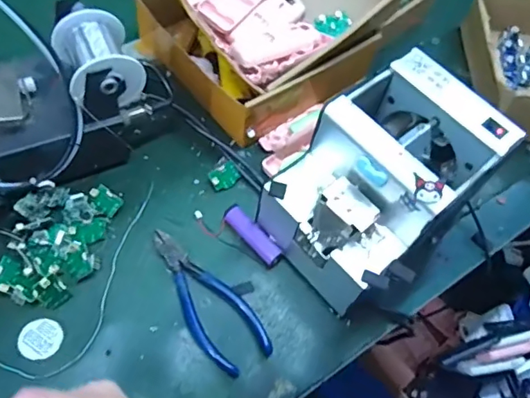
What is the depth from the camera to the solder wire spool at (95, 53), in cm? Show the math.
Edge pixels: (76, 3), (128, 107)
Physical span across the view ≈ 10.5 cm
Apparent span = √((128 − 76)² + (107 − 3)²) = 116 px
Focal length ≈ 510 px
Depth = focal length × physical span / apparent span = 510 × 10.5 / 116 = 46.2 cm
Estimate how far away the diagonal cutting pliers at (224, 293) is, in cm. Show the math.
Edge pixels: (155, 231), (268, 357)
Physical span across the view ≈ 15.4 cm
Apparent span = √((268 − 155)² + (357 − 231)²) = 169 px
Depth = focal length × physical span / apparent span = 510 × 15.4 / 169 = 46.5 cm
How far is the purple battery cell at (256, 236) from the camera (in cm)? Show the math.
Edge pixels: (227, 209), (277, 261)
Physical span across the view ≈ 7.1 cm
Apparent span = √((277 − 227)² + (261 − 209)²) = 72 px
Depth = focal length × physical span / apparent span = 510 × 7.1 / 72 = 50.3 cm
